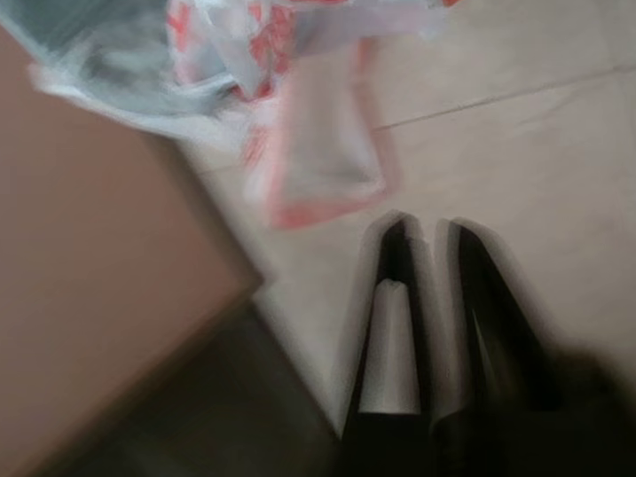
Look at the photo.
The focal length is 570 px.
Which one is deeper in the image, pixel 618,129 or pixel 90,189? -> Pixel 90,189 is further.
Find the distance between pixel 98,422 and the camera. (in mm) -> Depth: 775 millimetres.
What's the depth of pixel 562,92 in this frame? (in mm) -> Pixel 562,92 sits about 412 millimetres away.
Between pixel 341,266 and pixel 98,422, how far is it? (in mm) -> Around 378 millimetres.
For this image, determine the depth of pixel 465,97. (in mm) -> It's roughly 478 millimetres from the lens.
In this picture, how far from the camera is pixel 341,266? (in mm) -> Roughly 767 millimetres.
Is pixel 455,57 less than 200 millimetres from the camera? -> No
